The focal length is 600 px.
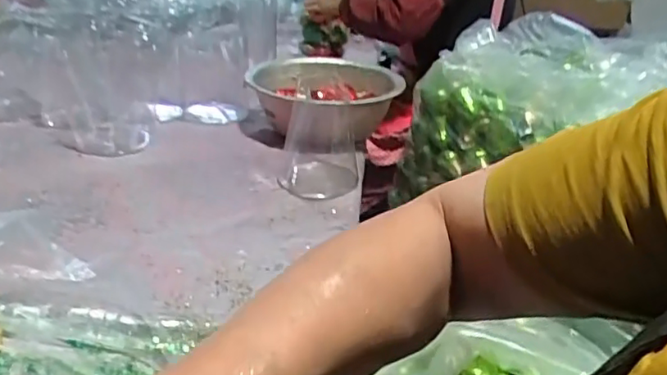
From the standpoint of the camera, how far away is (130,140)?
1.05 meters

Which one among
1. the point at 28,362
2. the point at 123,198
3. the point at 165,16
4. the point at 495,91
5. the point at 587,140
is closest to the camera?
the point at 587,140

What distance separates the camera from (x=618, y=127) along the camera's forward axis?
0.855 feet

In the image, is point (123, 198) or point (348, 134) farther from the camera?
point (348, 134)

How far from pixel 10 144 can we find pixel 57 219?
0.29 metres

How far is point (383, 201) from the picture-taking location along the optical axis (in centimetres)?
155.0

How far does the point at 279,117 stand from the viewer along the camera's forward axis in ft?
3.43

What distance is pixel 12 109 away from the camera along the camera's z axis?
1163mm

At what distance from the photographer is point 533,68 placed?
97.7 centimetres

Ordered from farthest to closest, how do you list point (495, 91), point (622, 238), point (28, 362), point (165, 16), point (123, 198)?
1. point (165, 16)
2. point (495, 91)
3. point (123, 198)
4. point (28, 362)
5. point (622, 238)

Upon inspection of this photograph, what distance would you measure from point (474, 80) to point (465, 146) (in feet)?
0.40

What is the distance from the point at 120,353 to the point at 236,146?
0.53 meters

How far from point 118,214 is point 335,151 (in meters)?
0.39

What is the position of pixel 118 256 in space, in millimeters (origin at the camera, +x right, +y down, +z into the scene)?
(-251, 81, 704)

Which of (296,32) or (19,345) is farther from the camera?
(296,32)

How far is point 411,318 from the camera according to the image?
28.0 centimetres

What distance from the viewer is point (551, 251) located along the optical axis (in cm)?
26.2

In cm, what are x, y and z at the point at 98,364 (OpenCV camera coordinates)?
(-22.1, 16.7, 56.6)

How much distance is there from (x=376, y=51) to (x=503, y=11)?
1.461ft

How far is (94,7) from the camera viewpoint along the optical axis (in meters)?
1.73

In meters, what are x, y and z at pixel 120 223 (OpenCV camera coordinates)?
(-0.281, 0.048, 0.791)

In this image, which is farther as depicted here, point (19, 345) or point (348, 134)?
point (348, 134)

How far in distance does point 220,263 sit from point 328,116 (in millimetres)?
406
